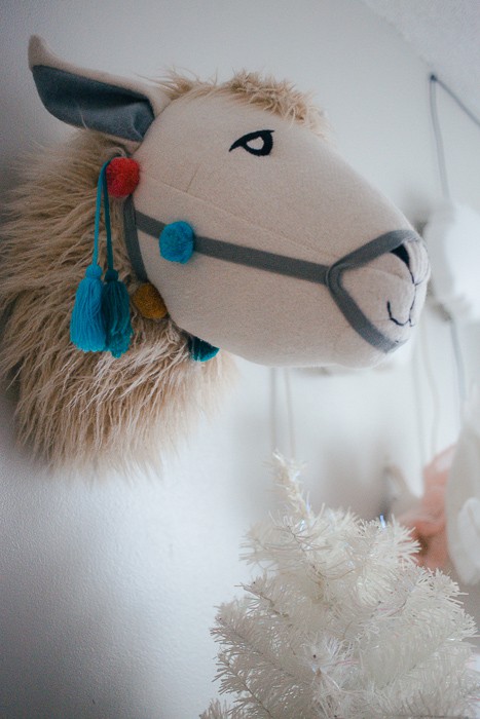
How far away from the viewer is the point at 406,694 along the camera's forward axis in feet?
1.49

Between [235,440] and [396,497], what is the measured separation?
0.41 meters

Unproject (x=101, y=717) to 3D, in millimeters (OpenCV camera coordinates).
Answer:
(-161, 416, 660)

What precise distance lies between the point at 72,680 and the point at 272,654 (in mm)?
292

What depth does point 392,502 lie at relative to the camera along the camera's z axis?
112 centimetres

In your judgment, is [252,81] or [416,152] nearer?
[252,81]

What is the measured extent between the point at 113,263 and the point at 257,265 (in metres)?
0.16

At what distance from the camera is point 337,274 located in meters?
0.46

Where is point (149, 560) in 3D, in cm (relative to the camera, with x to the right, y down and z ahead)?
(-12, 27, 76)

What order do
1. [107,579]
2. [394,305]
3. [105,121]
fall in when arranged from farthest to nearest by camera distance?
[107,579]
[105,121]
[394,305]

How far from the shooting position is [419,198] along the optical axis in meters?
1.32

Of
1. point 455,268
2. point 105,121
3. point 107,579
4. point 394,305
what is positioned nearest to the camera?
point 394,305

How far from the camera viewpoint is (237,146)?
0.52 metres

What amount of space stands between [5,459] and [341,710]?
42 centimetres

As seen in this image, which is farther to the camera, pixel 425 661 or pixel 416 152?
pixel 416 152

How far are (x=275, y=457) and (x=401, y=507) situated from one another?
1.90ft

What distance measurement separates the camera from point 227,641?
0.50 m

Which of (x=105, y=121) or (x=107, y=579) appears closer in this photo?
(x=105, y=121)

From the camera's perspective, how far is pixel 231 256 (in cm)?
50

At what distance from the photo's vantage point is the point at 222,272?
508mm

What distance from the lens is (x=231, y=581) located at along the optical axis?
2.80 ft

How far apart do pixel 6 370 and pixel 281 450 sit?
52 centimetres

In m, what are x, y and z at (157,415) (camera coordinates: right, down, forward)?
(-0.09, 0.06, 0.62)
